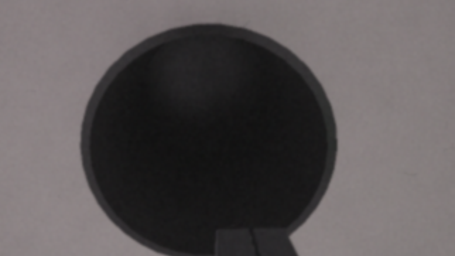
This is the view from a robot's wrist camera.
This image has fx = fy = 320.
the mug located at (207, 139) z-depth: 0.20 meters
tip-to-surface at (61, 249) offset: Left 0.11 meters / down 0.11 meters / forward 0.10 meters
